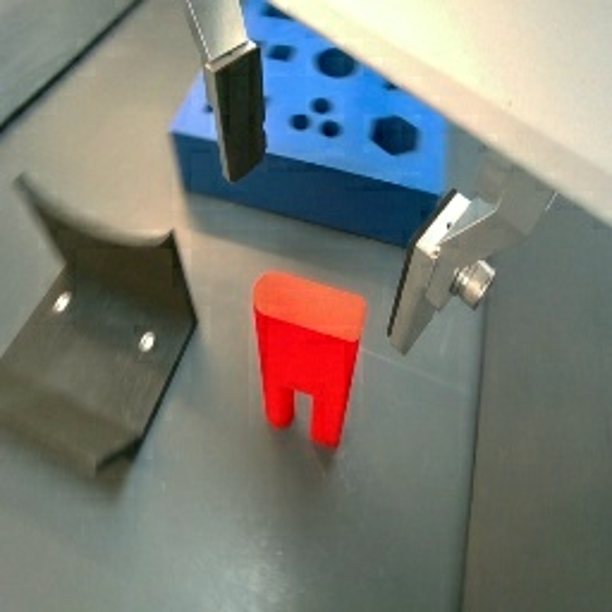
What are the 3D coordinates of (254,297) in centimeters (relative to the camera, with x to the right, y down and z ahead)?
(-2.1, -0.3, 17.4)

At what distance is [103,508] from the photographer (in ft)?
0.750

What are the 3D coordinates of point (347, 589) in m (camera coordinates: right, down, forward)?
(0.028, 0.121, 0.211)

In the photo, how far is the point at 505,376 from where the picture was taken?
247 millimetres

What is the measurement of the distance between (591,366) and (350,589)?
0.166 m

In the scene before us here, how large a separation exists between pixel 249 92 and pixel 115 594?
8.38 inches

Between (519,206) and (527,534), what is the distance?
170 mm

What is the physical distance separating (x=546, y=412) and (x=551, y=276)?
81mm

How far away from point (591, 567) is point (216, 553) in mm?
189

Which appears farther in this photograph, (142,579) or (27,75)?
(27,75)

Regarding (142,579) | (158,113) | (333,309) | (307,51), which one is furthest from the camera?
(158,113)

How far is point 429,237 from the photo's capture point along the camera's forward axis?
0.352 ft

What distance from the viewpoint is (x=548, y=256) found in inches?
10.51

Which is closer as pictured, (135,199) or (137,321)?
(137,321)

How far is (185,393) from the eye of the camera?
10.36 inches

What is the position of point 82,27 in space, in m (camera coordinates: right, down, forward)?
(-0.272, -0.263, 0.464)

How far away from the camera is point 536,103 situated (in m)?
0.062

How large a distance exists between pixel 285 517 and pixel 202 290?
14.9cm

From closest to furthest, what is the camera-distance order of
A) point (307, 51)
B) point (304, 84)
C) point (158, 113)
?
point (304, 84)
point (307, 51)
point (158, 113)

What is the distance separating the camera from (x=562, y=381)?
21.7cm

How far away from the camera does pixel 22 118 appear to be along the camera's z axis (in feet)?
1.325

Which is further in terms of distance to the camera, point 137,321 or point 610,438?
point 137,321

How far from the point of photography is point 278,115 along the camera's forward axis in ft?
1.064
